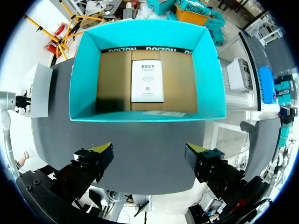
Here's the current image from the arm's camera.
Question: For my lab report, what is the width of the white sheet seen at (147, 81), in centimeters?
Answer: approximately 11 cm

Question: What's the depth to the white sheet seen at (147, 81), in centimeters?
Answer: approximately 35 cm

